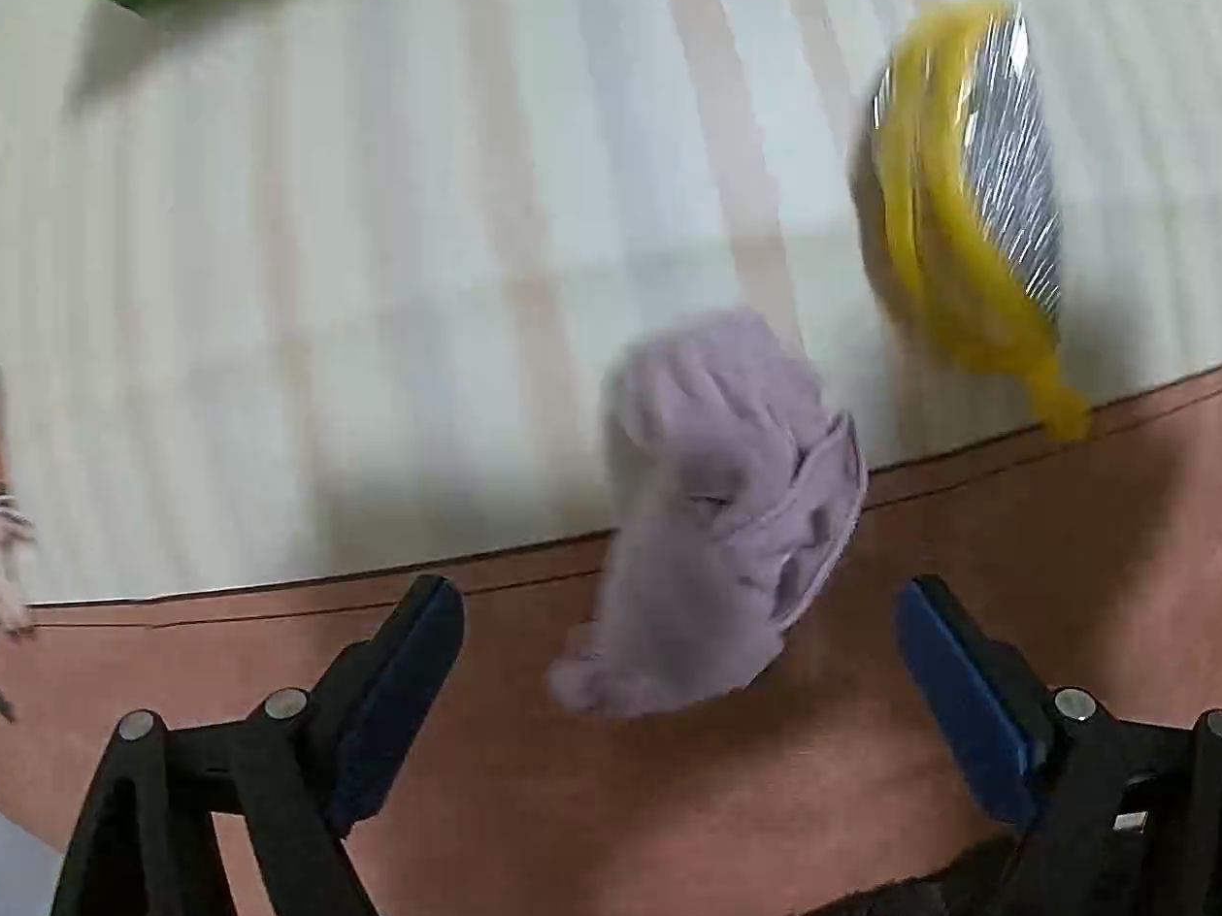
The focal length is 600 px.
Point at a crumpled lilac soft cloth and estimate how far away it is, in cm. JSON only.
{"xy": [722, 511], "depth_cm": 12.0}
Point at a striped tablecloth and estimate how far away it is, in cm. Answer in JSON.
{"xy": [382, 191], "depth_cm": 13.6}
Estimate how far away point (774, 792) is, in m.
0.161
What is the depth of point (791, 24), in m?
0.138
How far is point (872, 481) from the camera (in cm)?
15.2
